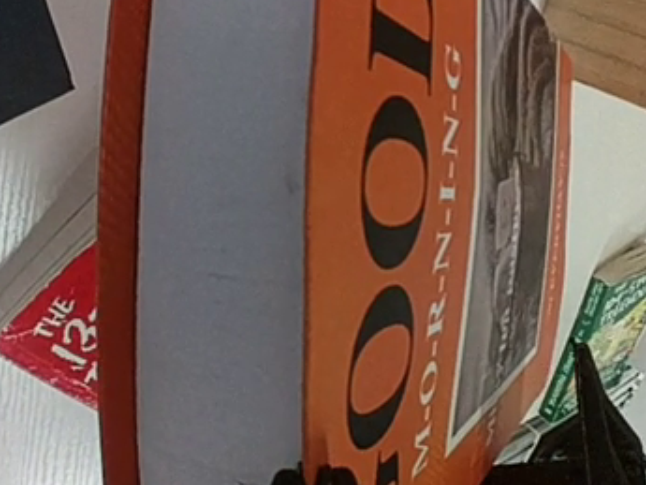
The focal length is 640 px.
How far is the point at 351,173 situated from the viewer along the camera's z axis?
0.314 ft

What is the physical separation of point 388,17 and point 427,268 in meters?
0.052

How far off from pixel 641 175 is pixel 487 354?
464mm

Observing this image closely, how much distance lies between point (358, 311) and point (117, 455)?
0.054 meters

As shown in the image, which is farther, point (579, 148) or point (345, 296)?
point (579, 148)

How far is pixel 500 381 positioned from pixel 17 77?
7.05 inches

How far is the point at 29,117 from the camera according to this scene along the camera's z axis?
19.2 cm

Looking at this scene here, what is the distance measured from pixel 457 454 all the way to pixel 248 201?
118mm

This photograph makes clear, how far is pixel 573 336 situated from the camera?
2.051 ft

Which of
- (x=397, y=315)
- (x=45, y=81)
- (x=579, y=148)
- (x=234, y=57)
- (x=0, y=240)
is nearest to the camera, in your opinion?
(x=234, y=57)

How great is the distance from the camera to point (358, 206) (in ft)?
0.325

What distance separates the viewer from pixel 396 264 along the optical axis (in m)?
0.114

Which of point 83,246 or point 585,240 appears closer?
point 83,246

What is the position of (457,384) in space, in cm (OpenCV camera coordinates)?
(3.5, 3.7, 16.1)

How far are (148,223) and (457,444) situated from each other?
0.114 meters

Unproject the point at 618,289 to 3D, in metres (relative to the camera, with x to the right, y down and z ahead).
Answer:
(0.297, 0.053, 0.596)

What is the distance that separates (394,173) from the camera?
0.359 ft

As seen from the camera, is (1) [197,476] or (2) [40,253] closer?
(1) [197,476]

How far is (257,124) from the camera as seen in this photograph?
93mm

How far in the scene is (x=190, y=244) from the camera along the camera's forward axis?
10.2 centimetres

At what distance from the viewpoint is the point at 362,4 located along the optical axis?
93mm

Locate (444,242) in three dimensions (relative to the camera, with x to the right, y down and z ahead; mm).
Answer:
(26, 0, 137)

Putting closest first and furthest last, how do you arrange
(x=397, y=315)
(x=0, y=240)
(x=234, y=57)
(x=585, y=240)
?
(x=234, y=57), (x=397, y=315), (x=0, y=240), (x=585, y=240)
